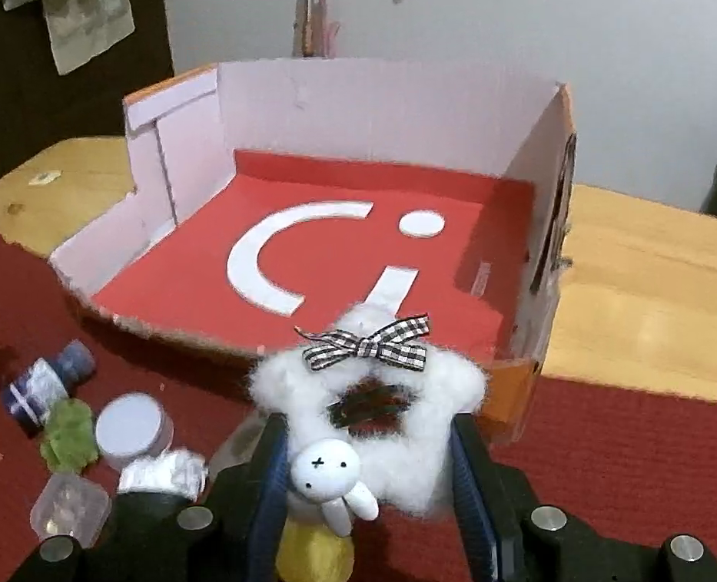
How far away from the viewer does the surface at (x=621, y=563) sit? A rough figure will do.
Somewhere near 6 cm.

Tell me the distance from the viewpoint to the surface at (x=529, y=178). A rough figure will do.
Roughly 32 cm from the viewpoint.

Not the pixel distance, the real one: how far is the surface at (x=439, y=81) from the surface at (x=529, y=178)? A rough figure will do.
I get 9 cm.

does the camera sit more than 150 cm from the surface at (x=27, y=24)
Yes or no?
no

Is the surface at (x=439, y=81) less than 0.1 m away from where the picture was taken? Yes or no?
no

